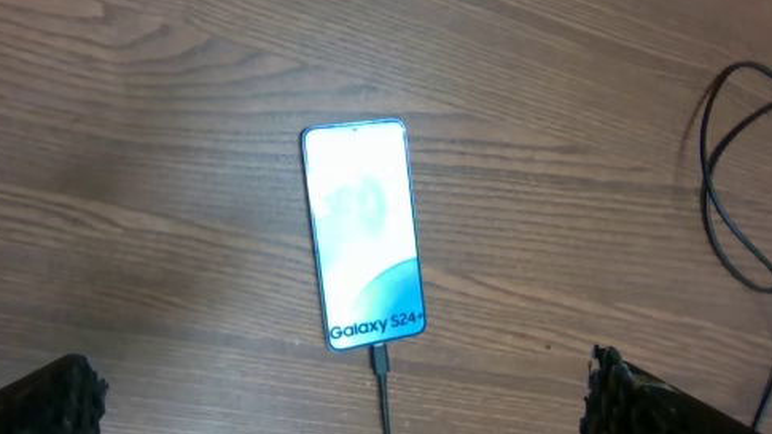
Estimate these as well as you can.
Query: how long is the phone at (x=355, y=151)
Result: 155mm
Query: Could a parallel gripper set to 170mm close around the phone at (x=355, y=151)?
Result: yes
